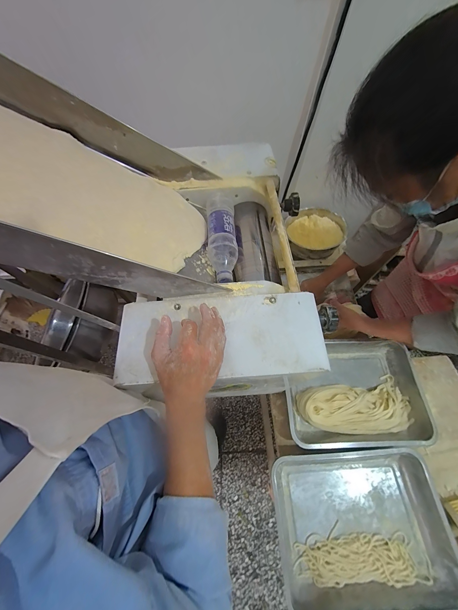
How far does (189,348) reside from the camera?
260mm

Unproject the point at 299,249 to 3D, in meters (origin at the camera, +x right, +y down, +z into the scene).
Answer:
(0.295, -0.233, 0.909)

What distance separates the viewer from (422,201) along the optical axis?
0.338 meters

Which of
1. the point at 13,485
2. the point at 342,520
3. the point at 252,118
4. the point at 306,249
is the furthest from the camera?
the point at 306,249

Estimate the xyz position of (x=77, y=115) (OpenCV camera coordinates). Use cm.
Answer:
(-26.2, -32.8, 37.8)

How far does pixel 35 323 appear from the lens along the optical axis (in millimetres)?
1381

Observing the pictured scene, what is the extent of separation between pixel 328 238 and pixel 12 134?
98.1cm

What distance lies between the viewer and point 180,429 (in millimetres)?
271

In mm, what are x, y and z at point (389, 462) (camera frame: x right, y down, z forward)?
(437, 429, 595)

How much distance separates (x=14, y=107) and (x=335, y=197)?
21.95 inches

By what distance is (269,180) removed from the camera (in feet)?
1.699

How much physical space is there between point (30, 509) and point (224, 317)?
0.896 ft

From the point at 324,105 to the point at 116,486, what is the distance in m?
0.962

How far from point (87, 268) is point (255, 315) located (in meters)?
0.256

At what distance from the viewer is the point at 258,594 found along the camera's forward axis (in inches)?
35.87

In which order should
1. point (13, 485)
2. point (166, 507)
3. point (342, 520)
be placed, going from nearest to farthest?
1. point (13, 485)
2. point (166, 507)
3. point (342, 520)

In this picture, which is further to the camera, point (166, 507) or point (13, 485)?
point (166, 507)

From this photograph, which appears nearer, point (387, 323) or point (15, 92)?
point (15, 92)

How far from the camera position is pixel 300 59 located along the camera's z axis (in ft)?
1.862

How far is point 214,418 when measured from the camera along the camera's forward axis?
117.2 centimetres

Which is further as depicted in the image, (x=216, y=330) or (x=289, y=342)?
(x=289, y=342)

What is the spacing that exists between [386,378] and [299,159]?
0.797 meters

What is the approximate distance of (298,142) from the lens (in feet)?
2.436
